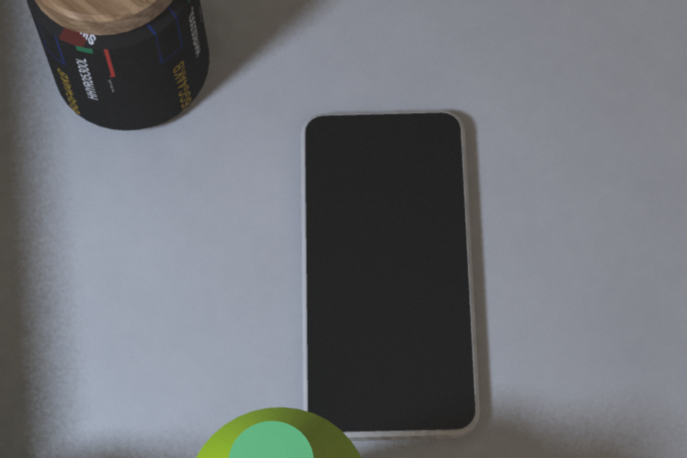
Seen from the camera, point <254, 295> lies at a depth of 78 cm.
Between point <207, 24> and the phone at <388, 275>, the distance is 16 cm.
The range from the camera to the phone at <388, 275> is 78 cm.
Point <326, 78> sits 83 cm from the camera.
Point <23, 106> appears at a camera distance of 82 cm.
